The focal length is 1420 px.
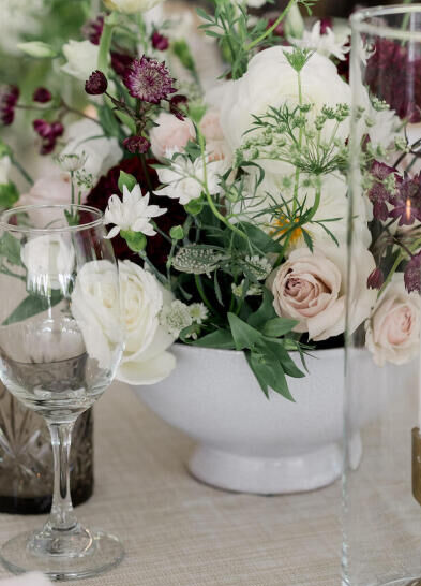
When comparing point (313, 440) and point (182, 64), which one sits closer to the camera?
point (313, 440)

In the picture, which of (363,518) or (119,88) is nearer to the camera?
(363,518)

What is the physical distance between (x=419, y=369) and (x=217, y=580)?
0.18m

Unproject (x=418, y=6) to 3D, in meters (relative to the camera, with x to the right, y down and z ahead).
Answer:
(0.10, -0.13, 0.66)

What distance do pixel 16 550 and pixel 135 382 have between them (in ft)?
0.36

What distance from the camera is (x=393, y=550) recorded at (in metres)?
0.70

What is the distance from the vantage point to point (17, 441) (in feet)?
2.70

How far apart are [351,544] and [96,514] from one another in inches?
7.8

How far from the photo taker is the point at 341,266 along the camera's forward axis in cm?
75

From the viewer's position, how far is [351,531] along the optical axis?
685 millimetres

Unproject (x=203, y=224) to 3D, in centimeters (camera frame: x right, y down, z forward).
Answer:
(0, -4, 78)

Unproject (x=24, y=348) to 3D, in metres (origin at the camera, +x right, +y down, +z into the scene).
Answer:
(-0.09, 0.03, 0.72)

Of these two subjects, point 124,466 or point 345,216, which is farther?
point 124,466

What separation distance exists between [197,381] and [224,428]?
0.04m

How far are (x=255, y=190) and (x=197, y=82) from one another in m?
0.20

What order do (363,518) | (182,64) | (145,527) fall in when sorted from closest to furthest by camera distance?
(363,518), (145,527), (182,64)

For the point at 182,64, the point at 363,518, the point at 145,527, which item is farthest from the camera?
the point at 182,64

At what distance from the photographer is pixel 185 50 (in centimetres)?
99

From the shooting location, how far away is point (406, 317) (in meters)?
0.66

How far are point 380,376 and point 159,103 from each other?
23 centimetres

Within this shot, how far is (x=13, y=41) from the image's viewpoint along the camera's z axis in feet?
4.71

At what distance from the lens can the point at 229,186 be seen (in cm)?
77

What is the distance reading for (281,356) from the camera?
2.52ft
